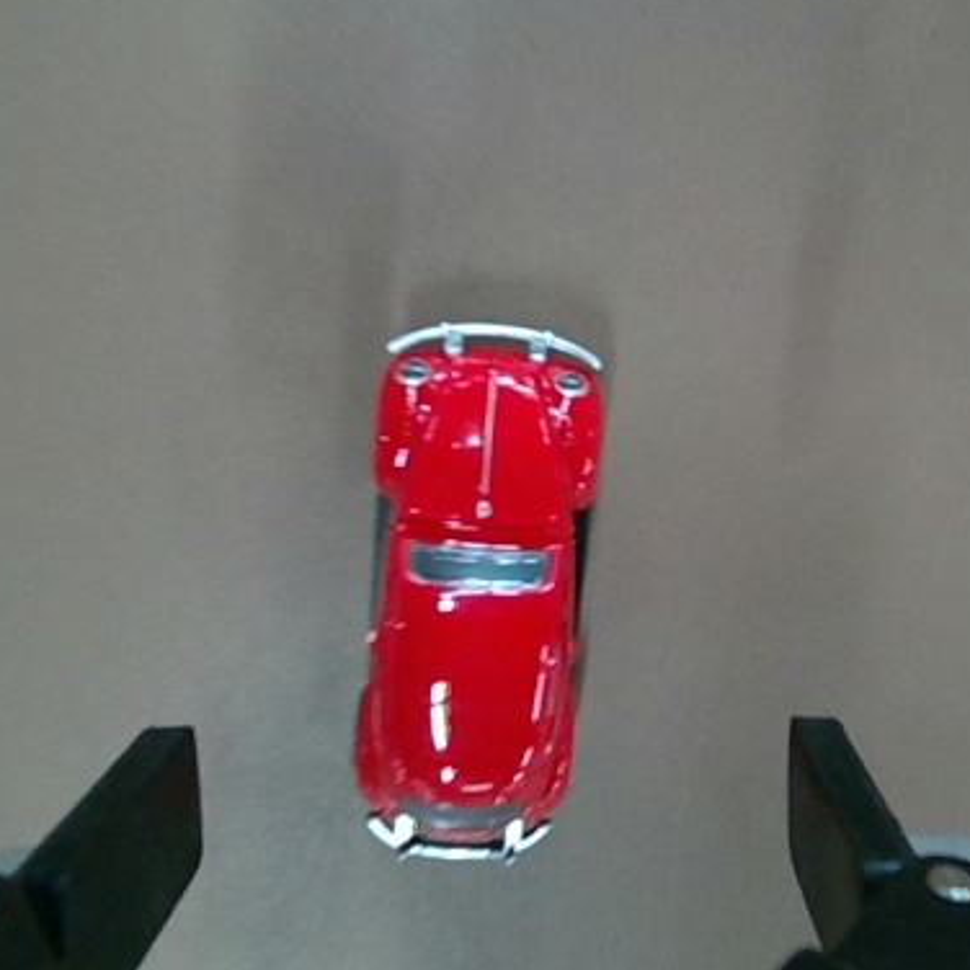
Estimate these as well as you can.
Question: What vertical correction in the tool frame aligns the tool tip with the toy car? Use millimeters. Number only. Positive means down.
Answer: -17

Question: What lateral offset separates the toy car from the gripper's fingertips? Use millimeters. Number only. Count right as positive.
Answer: -5

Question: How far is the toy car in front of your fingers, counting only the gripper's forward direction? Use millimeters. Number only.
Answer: 21

